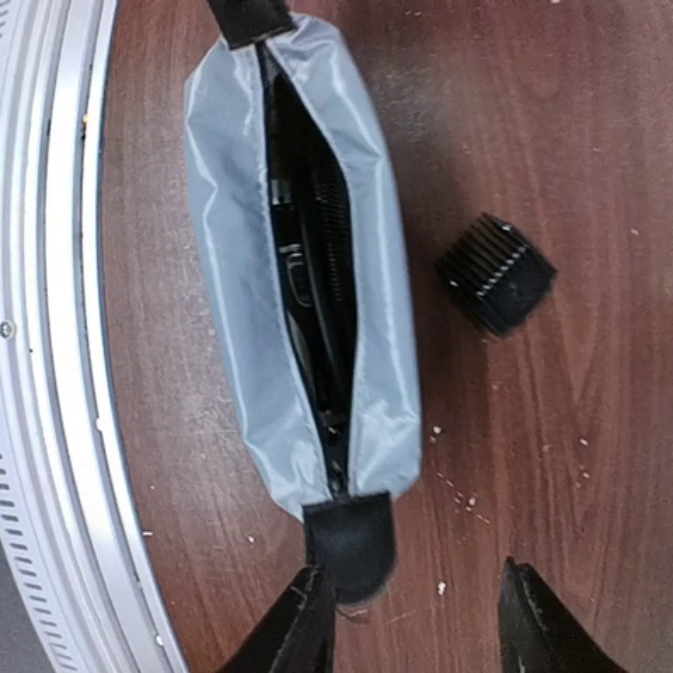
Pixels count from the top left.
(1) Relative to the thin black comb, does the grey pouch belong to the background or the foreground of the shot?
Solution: the foreground
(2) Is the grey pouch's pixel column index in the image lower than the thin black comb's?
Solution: yes
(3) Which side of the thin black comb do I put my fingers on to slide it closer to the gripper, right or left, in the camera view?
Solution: right
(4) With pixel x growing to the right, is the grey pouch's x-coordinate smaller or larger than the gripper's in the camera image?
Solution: smaller
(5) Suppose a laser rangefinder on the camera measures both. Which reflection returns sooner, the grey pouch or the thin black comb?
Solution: the grey pouch
